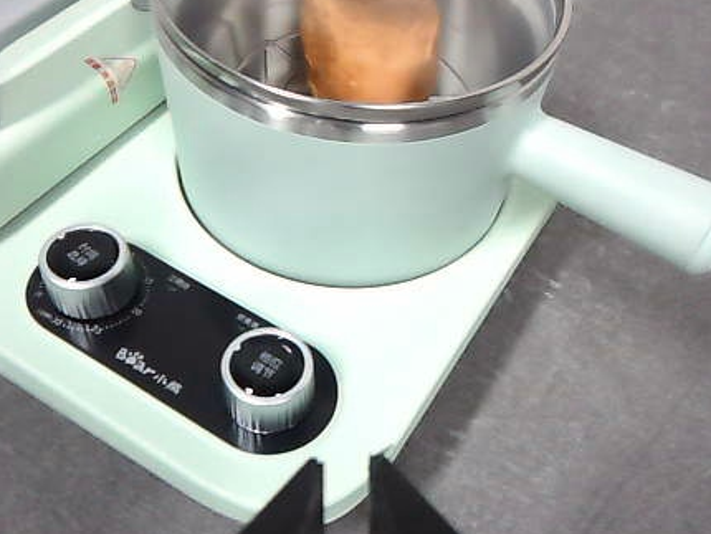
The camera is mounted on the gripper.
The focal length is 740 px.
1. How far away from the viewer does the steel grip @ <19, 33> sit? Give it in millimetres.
roughly 293 mm
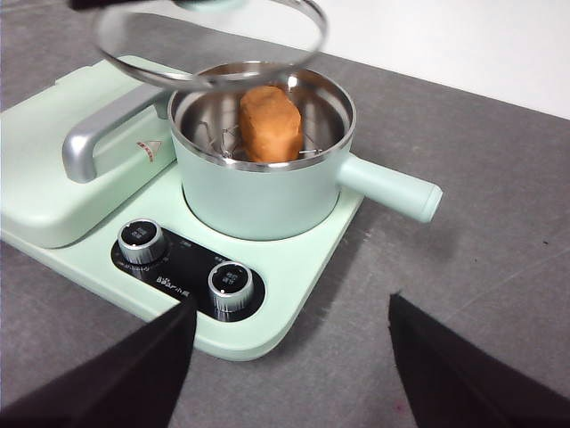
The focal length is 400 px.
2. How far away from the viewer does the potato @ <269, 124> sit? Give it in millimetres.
roughly 330 mm
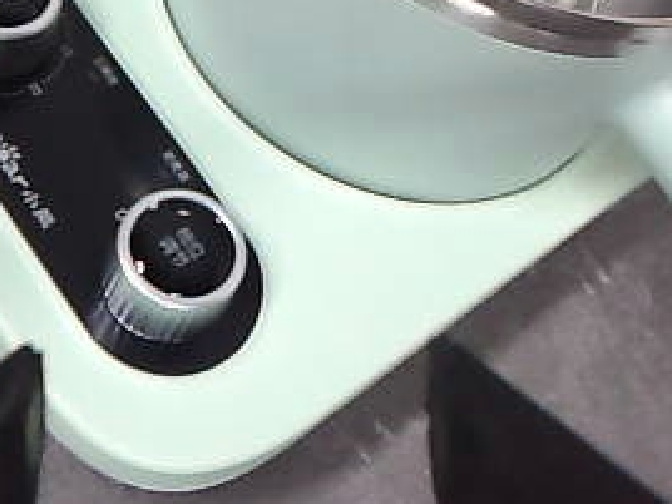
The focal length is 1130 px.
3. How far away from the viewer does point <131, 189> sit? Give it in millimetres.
roughly 294 mm
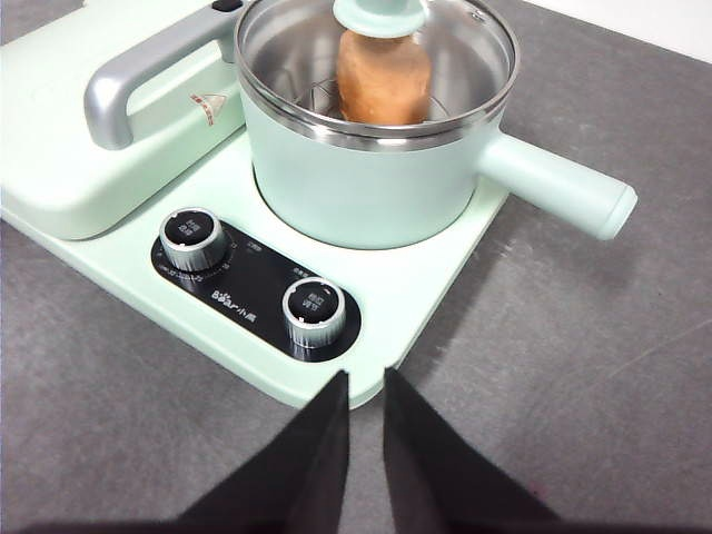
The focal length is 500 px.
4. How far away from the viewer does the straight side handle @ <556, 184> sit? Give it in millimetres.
roughly 265 mm
